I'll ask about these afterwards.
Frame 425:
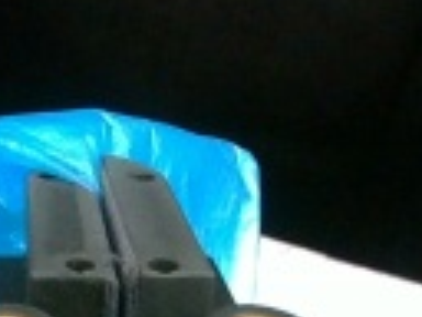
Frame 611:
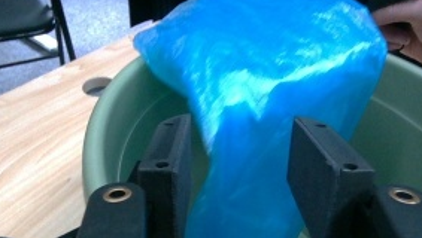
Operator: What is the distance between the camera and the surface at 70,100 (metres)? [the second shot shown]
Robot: 0.5 m
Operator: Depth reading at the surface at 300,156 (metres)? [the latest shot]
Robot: 0.1 m
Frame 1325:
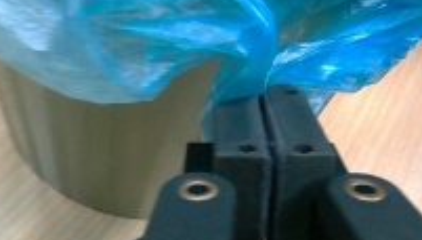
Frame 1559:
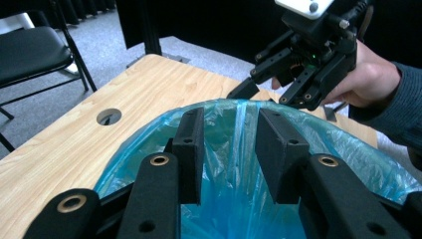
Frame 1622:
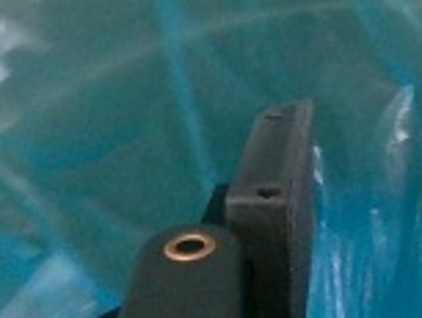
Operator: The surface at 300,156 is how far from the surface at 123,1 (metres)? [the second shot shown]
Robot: 2.3 m
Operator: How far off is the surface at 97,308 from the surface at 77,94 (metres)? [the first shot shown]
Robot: 1.3 m
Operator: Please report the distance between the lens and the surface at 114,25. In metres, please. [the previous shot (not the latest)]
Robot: 2.1 m
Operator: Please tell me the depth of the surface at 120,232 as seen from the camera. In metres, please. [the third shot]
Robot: 0.2 m
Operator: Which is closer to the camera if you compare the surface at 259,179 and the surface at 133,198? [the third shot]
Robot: the surface at 259,179
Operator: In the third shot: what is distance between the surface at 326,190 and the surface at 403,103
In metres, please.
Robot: 0.3 m
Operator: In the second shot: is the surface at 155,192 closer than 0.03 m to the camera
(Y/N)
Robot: N
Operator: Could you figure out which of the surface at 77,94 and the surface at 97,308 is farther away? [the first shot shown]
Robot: the surface at 77,94
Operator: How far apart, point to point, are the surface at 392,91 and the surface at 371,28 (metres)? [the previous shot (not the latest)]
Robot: 1.0 m
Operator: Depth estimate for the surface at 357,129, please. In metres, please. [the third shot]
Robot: 0.3 m
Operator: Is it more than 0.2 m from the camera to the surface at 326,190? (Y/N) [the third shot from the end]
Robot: N
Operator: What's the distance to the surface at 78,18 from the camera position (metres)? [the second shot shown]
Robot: 1.9 m
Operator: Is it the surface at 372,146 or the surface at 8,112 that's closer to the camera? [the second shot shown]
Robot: the surface at 372,146
